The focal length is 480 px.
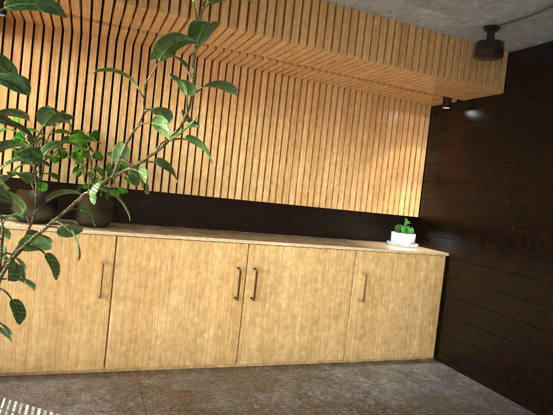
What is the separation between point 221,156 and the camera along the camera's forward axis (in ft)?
16.9

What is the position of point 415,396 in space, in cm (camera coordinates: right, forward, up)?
(130, 450, -178)

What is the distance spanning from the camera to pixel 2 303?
155 inches

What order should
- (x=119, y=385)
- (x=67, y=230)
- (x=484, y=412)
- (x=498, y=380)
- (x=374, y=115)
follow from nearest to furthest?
1. (x=67, y=230)
2. (x=119, y=385)
3. (x=484, y=412)
4. (x=498, y=380)
5. (x=374, y=115)

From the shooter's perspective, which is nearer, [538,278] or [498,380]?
[538,278]

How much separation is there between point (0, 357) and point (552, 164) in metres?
5.15

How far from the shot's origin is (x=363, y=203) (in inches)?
230

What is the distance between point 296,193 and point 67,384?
9.78 ft

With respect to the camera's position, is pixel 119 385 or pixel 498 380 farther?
pixel 498 380

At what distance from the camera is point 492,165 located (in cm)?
512

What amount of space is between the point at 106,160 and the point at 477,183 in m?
3.98

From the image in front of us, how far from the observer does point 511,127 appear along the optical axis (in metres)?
4.94

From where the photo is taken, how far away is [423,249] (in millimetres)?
5693

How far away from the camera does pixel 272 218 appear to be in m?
5.63

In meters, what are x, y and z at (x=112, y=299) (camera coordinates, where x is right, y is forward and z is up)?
(-1.45, 4.25, -0.81)

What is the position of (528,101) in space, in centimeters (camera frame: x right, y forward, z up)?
(251, 477, 106)

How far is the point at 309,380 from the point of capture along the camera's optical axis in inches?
181

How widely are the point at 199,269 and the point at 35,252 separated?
1400mm

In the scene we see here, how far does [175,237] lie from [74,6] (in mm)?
2078

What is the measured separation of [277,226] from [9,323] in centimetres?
289

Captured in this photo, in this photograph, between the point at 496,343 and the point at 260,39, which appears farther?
the point at 496,343

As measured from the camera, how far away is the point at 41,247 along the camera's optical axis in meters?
2.64

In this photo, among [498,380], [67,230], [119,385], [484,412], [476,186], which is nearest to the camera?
[67,230]
